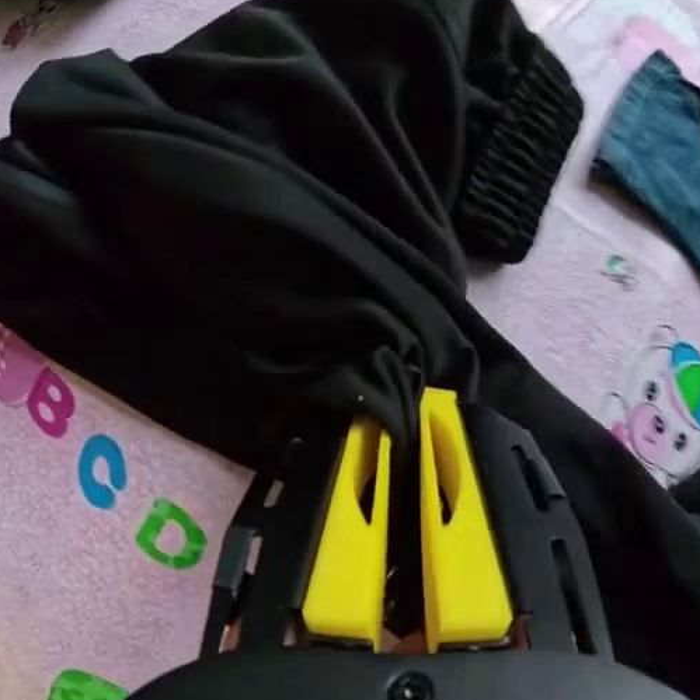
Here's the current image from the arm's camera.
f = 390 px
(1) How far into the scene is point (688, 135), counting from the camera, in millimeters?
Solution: approx. 211 mm
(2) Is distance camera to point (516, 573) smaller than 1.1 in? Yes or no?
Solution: no
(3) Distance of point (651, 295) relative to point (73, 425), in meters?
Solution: approx. 0.38 m
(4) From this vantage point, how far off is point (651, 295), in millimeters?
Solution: approx. 209 mm
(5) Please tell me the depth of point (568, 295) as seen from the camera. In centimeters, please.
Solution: approx. 21 cm
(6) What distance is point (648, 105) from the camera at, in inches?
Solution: approx. 8 in
